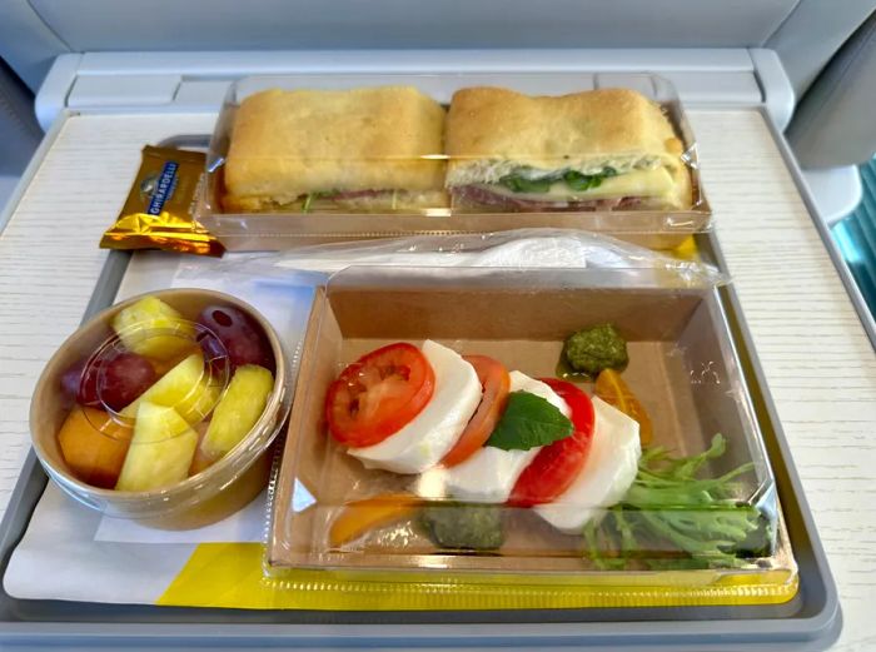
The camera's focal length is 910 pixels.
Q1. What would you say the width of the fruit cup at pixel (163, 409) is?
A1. About 9 cm.

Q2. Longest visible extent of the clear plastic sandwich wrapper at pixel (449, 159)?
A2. Estimated 21 cm.

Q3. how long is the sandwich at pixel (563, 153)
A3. Probably 10 cm.

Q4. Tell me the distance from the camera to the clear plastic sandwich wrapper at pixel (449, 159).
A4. About 39 cm.

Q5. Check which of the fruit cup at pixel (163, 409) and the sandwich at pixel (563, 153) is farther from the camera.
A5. The sandwich.

